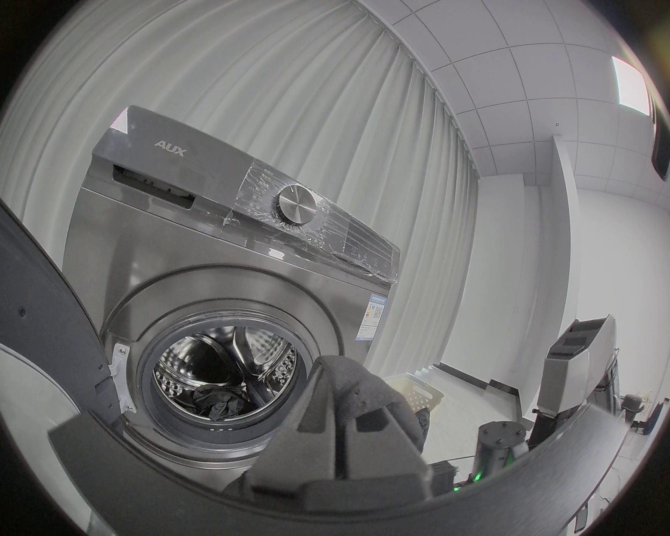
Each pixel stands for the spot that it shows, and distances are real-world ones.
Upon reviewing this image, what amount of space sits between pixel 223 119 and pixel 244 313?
28.09 inches

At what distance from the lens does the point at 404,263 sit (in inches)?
45.84

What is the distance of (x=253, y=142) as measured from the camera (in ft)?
1.90

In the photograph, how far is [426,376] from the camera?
1754 mm

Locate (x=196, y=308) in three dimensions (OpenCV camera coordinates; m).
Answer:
(-0.188, 0.056, 0.209)

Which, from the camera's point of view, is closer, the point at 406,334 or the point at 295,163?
the point at 295,163

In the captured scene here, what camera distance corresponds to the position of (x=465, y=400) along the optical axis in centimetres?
127.3

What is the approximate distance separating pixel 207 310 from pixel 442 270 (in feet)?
5.92

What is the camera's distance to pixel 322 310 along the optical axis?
329 millimetres

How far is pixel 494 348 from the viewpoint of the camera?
1.66m

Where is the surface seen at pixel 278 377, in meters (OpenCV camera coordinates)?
(-0.196, 0.388, 0.564)

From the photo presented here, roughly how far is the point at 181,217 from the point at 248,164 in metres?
0.11

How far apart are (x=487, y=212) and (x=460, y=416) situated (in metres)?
2.65

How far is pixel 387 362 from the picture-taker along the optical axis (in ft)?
4.04

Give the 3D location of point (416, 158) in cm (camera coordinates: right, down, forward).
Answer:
(59.6, -79.2, 112.6)

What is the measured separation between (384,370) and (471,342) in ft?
5.06

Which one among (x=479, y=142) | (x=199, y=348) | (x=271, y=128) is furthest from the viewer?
(x=479, y=142)

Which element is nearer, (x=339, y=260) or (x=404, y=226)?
(x=339, y=260)

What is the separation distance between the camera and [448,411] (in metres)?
1.07

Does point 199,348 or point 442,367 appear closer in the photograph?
point 199,348

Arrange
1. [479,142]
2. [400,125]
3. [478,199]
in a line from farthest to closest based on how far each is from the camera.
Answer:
1. [478,199]
2. [479,142]
3. [400,125]

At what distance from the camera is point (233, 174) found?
201mm

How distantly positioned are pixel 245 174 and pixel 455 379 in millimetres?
2751
